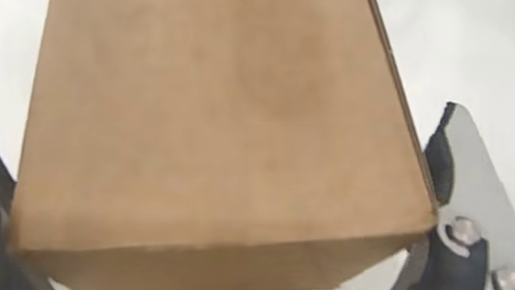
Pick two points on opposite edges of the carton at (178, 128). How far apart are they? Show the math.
Real size ≈ 8.4 cm
Endpoints: (26, 125), (415, 133)
Apparent size = sqrt((415 - 26)^2 + (133 - 125)^2) = 389 px
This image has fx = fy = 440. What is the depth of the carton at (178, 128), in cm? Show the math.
Depth = focal length * real size / apparent size = 440 * 8.4 / 389 = 9.5 cm
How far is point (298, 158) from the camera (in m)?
0.091
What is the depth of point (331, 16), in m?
0.113
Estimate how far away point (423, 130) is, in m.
0.190
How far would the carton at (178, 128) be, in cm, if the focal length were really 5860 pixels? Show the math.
Depth = focal length * real size / apparent size = 5860 * 8.4 / 389 = 126.5 cm
